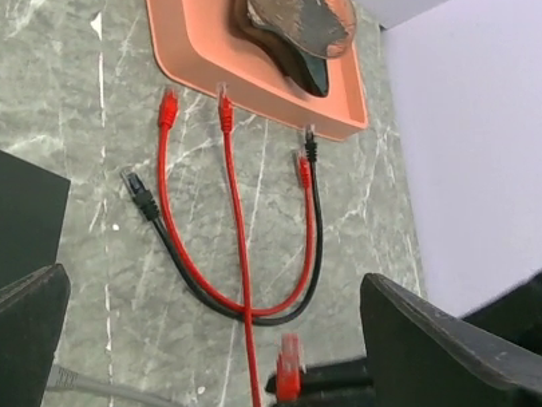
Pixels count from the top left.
How far is the point at (7,263) from me, looking through this camera? (in cm) Don't use digits.
=> Twenty-seven centimetres
Find the distance between the point at (54,396) and the camera. (in cm) Don't use digits.
=> Thirty centimetres
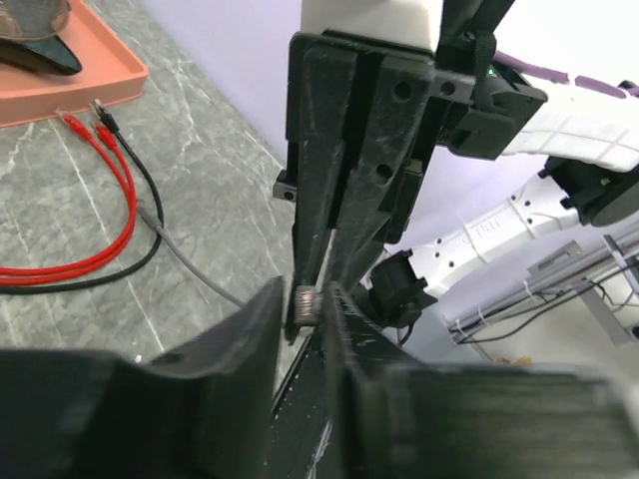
How far is the point at (109,227) from me, looking through this camera? (in cm) Don't use digits.
=> Forty-one centimetres
Find the distance between the point at (530,255) and the camera. (in cm) Don't use digits.
=> Seventy-eight centimetres
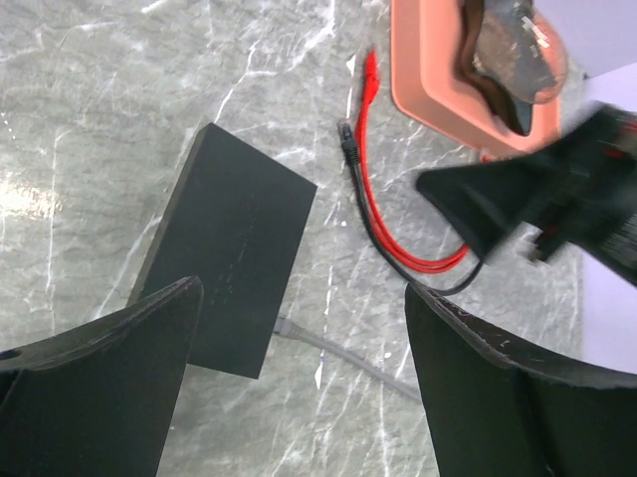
How far is the point at (105,375) from me, looking through this camera? (in cm) Don't use digits.
=> Eight centimetres
Find the distance between the point at (323,227) and the camera. (in cm) Don't use digits.
=> Thirty-five centimetres
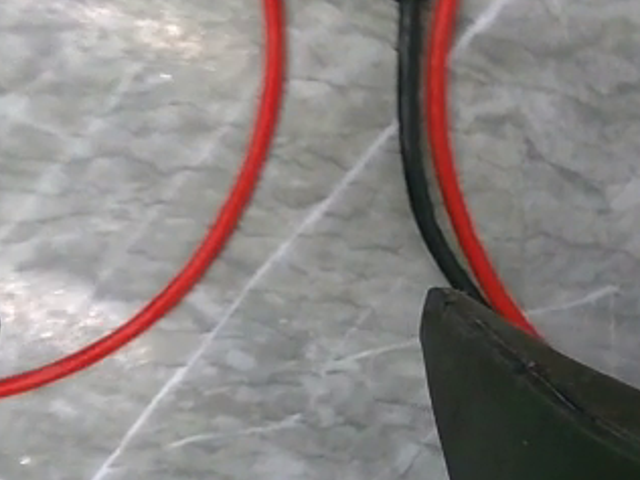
How far is the point at (438,173) from me, looking through this camera? (in cm) Don't use digits.
=> Twenty-five centimetres
Find the distance between the point at (499,381) and the camera. (in cm) Don't use digits.
=> Eleven centimetres
